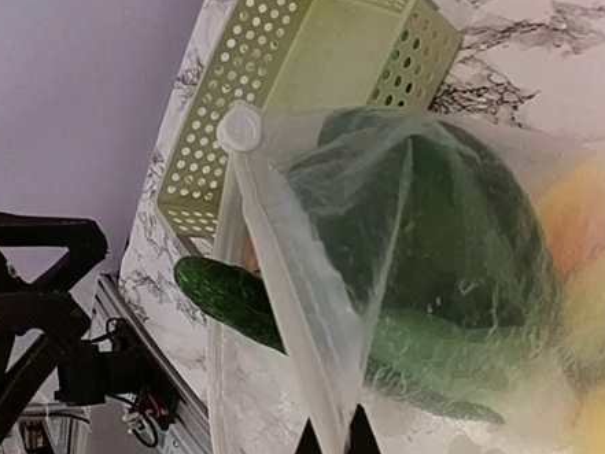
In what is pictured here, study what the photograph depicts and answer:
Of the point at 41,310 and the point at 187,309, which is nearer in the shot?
the point at 41,310

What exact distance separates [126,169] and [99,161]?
52mm

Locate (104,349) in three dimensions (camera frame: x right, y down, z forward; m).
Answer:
(-0.325, 0.204, 0.719)

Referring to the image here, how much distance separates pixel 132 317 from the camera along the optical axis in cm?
67.7

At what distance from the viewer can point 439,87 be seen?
35.0cm

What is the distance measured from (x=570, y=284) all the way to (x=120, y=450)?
2.402 feet

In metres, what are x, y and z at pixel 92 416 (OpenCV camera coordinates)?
(-0.394, 0.360, 0.787)

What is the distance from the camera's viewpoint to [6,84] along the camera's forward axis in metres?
0.565

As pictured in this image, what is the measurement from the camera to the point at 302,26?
465 mm

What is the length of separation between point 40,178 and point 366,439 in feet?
2.346

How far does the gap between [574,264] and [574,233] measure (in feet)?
0.061

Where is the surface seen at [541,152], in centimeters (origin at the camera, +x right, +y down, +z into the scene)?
(15.6, -4.7, 28.1)

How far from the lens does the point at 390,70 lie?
0.294 metres

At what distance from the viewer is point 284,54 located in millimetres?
474

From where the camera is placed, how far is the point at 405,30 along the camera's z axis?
0.283 m

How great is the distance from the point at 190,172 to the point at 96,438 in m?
0.600

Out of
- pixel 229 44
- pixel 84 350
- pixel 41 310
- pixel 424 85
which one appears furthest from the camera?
pixel 84 350

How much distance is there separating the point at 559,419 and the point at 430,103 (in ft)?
0.815

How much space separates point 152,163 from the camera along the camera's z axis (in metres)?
0.680

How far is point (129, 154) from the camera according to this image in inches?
29.00

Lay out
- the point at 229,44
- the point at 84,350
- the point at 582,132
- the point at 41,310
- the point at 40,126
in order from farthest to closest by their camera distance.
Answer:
the point at 40,126, the point at 84,350, the point at 229,44, the point at 582,132, the point at 41,310

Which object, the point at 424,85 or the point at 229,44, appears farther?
the point at 229,44

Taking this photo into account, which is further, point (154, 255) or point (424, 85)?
point (154, 255)
